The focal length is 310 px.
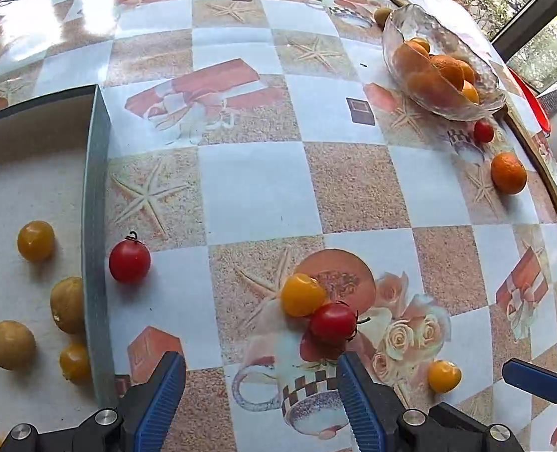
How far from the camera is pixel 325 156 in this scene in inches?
7.76

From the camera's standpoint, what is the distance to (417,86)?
21.4cm

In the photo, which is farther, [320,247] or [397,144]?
[397,144]

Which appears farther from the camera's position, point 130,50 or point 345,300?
point 130,50

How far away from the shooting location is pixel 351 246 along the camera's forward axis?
0.180m

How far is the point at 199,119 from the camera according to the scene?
7.34 inches

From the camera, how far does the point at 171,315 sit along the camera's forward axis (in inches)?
5.73

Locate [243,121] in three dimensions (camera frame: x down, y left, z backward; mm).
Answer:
(-69, 22, -193)

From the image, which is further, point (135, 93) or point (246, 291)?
point (135, 93)

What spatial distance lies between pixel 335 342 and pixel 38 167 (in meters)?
0.208

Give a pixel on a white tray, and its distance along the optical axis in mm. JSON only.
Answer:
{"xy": [92, 196], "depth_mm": 130}

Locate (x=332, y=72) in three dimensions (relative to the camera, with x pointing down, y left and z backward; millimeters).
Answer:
(-127, -44, -228)

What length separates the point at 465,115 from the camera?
21.5 cm

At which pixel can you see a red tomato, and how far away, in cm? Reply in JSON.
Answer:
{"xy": [129, 261], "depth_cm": 13.3}

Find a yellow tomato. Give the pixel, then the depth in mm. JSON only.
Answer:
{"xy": [302, 295], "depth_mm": 147}

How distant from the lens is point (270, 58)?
219mm

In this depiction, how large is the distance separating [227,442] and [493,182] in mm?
299

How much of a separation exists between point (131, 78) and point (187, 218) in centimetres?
12.2

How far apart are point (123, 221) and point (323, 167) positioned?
0.124 m

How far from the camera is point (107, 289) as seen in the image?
0.141 metres
